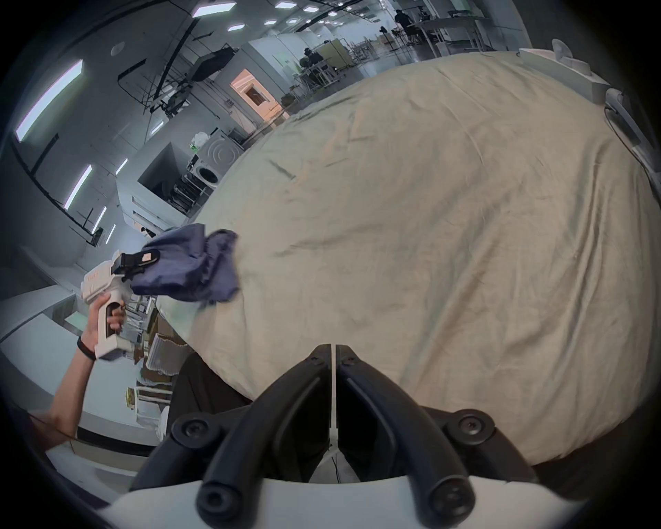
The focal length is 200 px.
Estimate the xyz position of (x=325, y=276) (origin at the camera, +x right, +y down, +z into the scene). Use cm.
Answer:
(-0.5, 1.2, 20.1)

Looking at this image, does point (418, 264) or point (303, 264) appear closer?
point (418, 264)

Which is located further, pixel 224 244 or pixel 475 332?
pixel 224 244

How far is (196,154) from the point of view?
189.7cm

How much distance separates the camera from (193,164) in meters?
2.086

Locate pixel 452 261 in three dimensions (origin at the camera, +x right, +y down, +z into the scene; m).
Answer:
(0.095, -0.003, 0.135)

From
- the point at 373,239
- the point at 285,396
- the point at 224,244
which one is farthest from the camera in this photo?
the point at 224,244

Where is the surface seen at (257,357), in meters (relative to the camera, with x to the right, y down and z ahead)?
(-0.085, 0.108, 0.203)

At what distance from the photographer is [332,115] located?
0.482 meters

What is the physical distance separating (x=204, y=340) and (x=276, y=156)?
54.7 cm

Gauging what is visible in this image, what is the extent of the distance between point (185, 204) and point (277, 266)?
7.458 m

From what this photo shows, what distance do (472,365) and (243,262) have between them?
13.43 inches

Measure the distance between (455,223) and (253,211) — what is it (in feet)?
1.286

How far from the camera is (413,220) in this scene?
17.5 centimetres

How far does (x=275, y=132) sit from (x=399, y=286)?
1060mm

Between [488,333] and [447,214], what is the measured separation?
0.109 m

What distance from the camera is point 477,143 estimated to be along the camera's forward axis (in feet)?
0.562

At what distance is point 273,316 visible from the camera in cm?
21.9

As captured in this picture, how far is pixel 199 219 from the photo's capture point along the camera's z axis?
34.28 inches

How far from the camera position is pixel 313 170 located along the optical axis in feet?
1.133

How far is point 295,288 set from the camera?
21.8cm

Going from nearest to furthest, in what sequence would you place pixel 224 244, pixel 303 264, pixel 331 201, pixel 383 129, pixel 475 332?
pixel 475 332, pixel 303 264, pixel 331 201, pixel 383 129, pixel 224 244

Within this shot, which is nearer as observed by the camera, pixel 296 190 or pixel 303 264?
pixel 303 264
